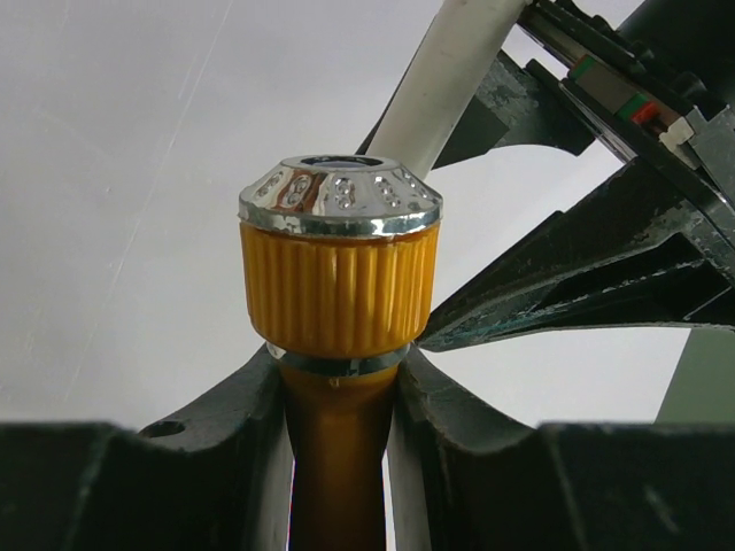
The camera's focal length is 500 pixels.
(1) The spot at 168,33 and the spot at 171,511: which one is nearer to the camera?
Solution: the spot at 171,511
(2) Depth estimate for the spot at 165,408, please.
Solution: 51.0 centimeters, roughly.
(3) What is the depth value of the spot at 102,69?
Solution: It's roughly 47.3 centimeters from the lens.
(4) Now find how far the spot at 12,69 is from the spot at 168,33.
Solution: Just about 14.9 centimeters.
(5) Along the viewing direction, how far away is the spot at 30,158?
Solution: Maybe 46.1 centimeters.
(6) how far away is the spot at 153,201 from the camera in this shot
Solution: I'd estimate 49.4 centimeters.
